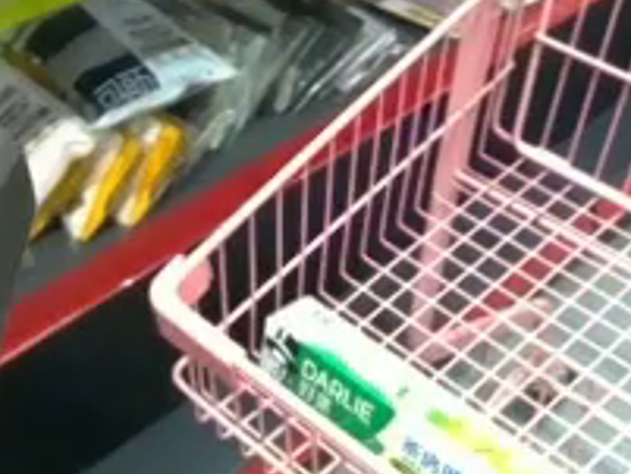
Pixel (299,120) appears at a camera distance of forty inches.
A straight line from pixel (372,362) to pixel (117,419) would be twenty-seven inches long.
The distance from the camera to pixel (372,362) is twenty-five inches.
In the real scene, pixel (397,441) and pixel (299,120) are separated by nineteen inches, point to point.
